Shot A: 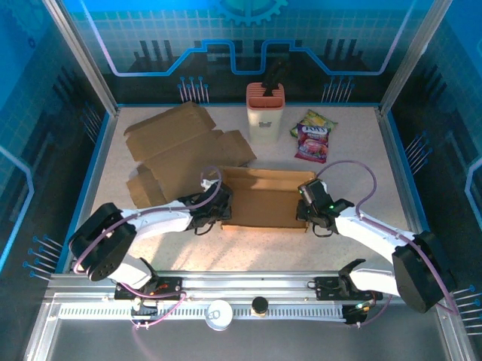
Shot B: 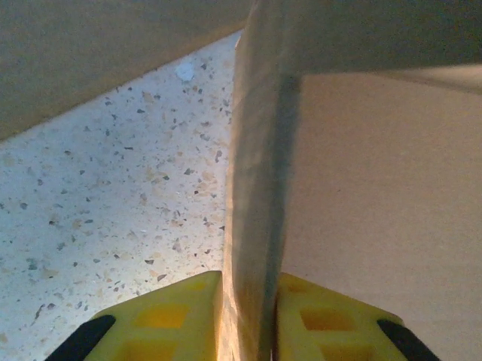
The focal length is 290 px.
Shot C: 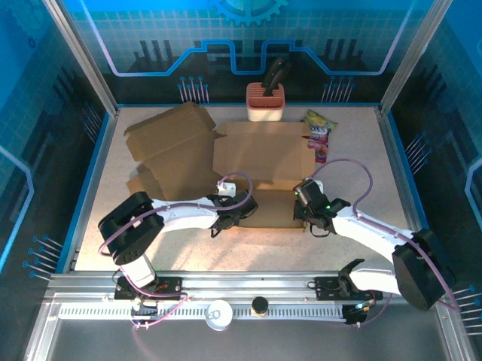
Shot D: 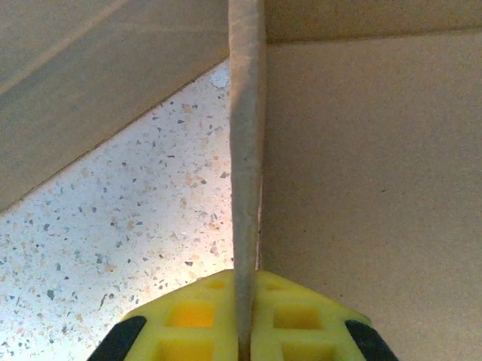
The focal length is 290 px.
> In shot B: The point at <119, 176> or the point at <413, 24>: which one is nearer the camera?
the point at <119, 176>
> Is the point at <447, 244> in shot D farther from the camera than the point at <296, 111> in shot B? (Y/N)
N
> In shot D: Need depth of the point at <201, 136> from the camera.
approximately 0.120 m
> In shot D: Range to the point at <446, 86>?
approximately 0.097 m
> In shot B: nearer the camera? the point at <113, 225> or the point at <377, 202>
the point at <113, 225>
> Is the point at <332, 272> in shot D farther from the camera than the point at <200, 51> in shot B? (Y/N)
N
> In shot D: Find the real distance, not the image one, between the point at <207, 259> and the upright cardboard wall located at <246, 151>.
approximately 0.070 m
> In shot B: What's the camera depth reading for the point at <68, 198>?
approximately 0.105 m
